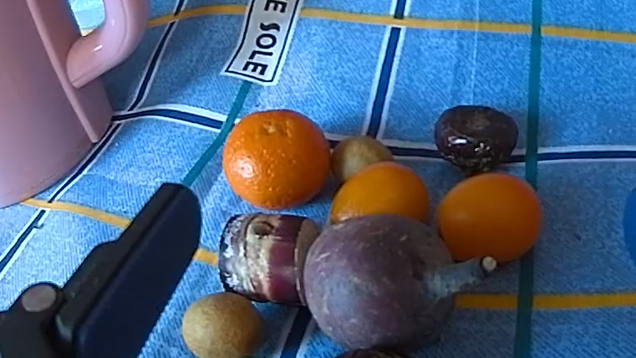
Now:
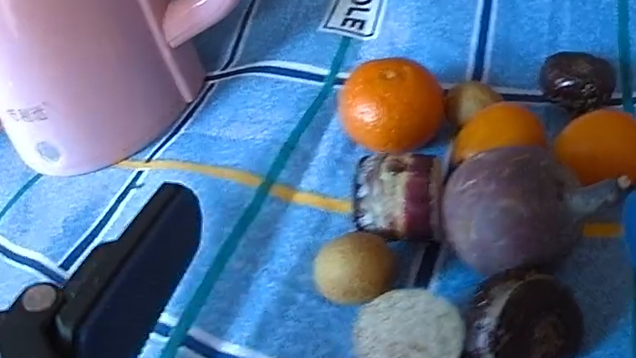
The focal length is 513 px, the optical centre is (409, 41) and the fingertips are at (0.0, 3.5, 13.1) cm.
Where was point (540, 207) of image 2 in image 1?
[394, 286]
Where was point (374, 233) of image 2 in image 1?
[241, 295]
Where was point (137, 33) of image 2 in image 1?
[41, 71]
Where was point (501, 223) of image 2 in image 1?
[352, 301]
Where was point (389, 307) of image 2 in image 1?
out of view
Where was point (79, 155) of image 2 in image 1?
out of view
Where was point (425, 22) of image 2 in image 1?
[326, 69]
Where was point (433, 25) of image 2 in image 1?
[333, 73]
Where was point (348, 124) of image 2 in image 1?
[229, 177]
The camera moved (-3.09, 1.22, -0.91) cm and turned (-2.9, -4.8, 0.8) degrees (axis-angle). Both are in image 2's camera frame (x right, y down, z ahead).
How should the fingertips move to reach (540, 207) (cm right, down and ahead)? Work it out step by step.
Same point in image 1: (394, 286)
Lens distortion: too large to triangulate
Depth by eye ~ 14.3 cm
Right of the camera ~ 3.9 cm
Down from the camera ~ 4.9 cm
From the fingertips = (right, down, depth) - fingertips = (3.9, 4.9, 14.3) - (0.0, 3.5, 13.1) = (3.9, 1.4, 1.2) cm
Between the fingers? maybe
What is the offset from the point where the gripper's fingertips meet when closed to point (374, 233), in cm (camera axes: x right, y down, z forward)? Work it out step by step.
Same point in image 1: (241, 295)
Lens distortion: too large to triangulate
Depth by eye ~ 17.3 cm
Right of the camera ~ -1.2 cm
Down from the camera ~ 6.8 cm
From the fingertips = (right, down, depth) - fingertips = (-1.2, 6.8, 17.3) - (0.0, 3.5, 13.1) = (-1.2, 3.3, 4.2) cm
Between the fingers? no
